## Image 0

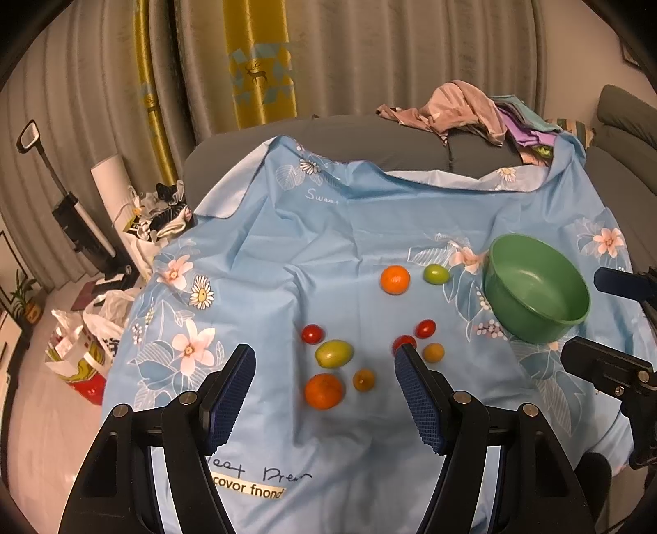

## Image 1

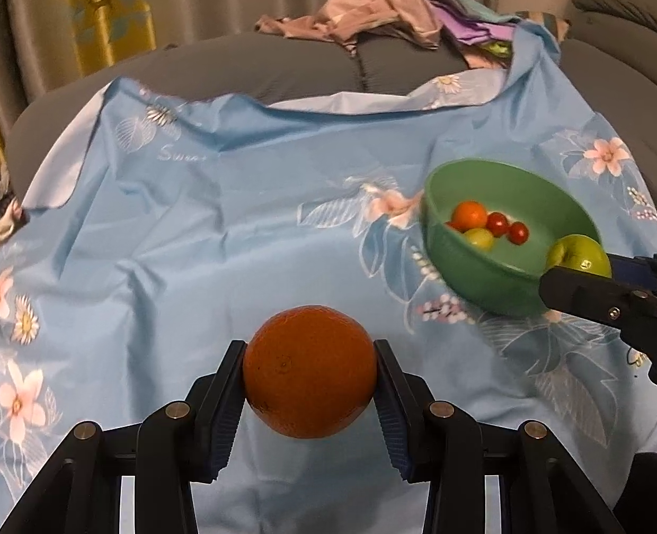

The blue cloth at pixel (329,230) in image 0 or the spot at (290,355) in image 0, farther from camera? the blue cloth at pixel (329,230) in image 0
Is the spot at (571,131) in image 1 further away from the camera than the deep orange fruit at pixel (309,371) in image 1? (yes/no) yes
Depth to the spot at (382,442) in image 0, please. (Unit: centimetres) about 23.3 cm
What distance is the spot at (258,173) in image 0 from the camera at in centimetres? about 59.4 cm
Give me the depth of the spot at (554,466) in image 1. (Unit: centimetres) about 5.3 cm
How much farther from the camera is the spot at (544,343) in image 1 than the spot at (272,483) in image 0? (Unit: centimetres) 6.0 cm
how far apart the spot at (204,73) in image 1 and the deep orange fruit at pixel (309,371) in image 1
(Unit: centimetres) about 59.3 cm
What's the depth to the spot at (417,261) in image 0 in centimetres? about 41.4 cm
